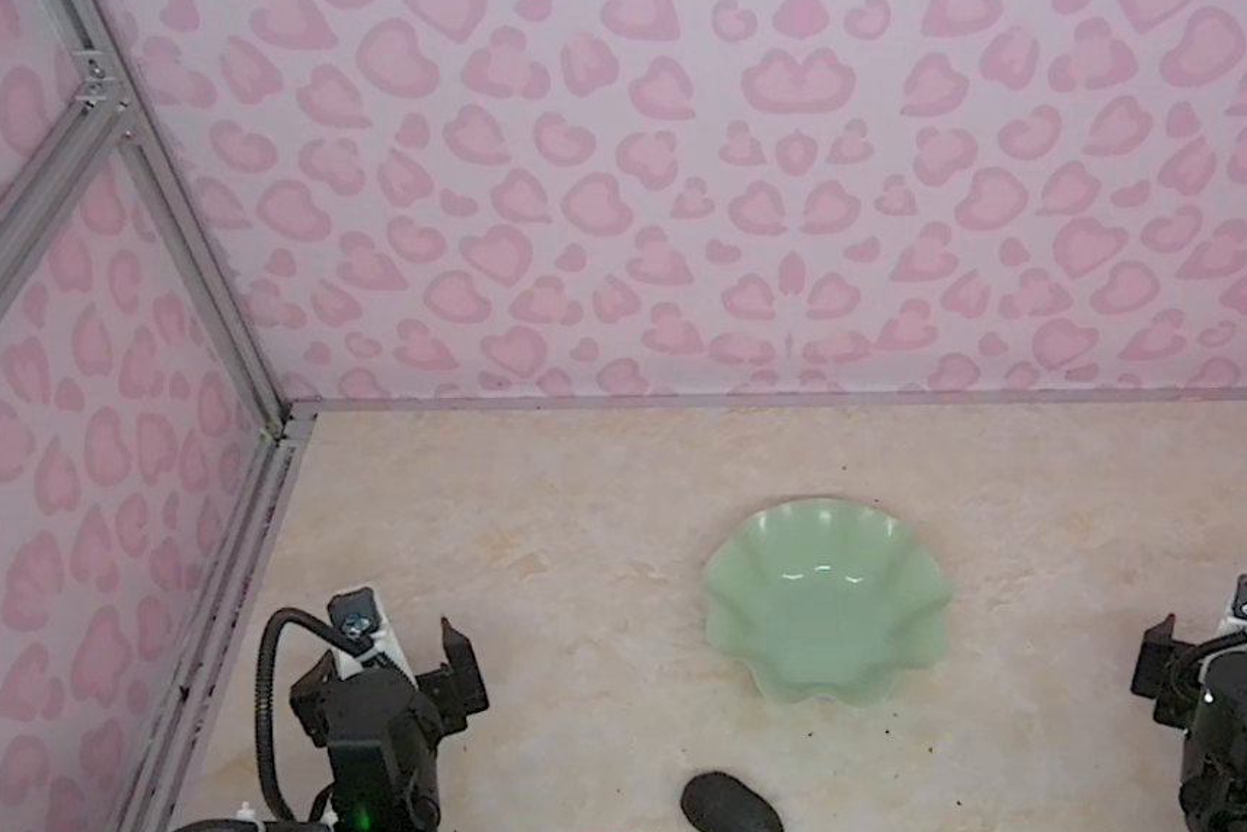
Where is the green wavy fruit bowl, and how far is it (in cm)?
(817, 596), 105.5 cm
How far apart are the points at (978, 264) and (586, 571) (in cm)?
51.2
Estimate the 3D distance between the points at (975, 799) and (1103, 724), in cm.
15.1
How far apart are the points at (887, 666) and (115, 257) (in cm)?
79.5
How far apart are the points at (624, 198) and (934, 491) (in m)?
0.440
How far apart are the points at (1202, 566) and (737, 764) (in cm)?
51.2
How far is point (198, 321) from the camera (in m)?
1.133
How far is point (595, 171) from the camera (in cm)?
105.2
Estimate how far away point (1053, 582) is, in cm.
107.9
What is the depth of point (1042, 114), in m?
1.008
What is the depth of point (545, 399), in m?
1.262
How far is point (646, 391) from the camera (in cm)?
126.5
